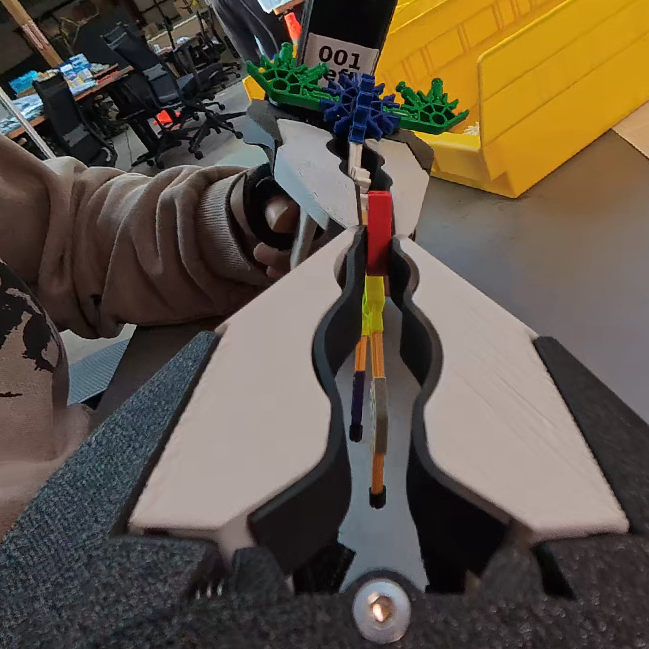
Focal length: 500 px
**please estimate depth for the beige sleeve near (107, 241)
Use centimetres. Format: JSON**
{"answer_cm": 39.6}

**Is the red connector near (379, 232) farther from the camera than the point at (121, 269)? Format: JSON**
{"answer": false}

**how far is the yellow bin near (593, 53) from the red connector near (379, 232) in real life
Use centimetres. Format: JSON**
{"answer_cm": 27.5}

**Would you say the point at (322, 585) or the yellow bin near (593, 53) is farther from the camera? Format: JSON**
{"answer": "yellow bin near (593, 53)"}

